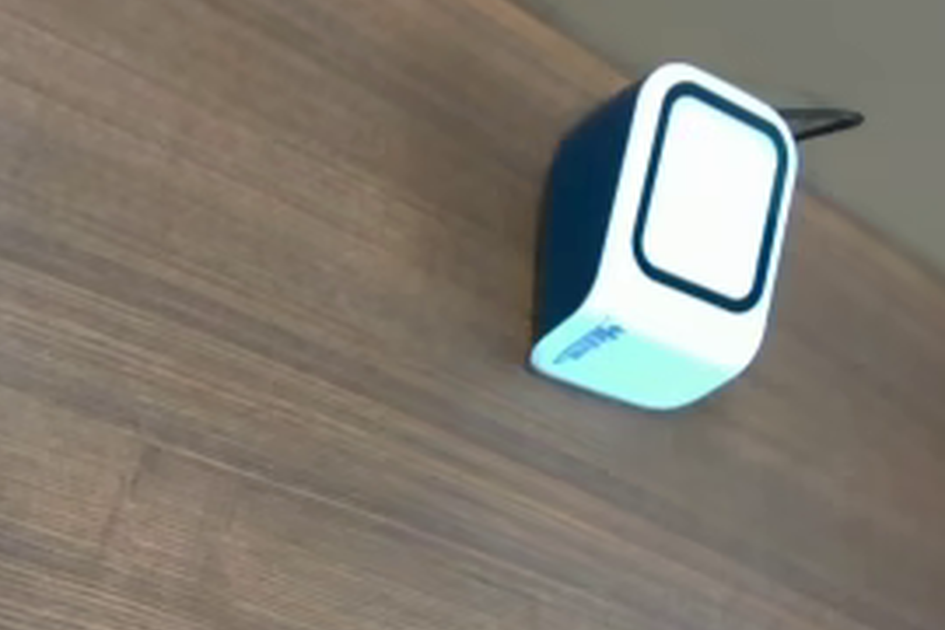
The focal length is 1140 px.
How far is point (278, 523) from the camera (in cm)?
40.2
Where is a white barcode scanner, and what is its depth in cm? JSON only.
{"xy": [677, 166], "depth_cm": 45.6}
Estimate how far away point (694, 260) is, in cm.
45.8
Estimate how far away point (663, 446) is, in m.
0.511
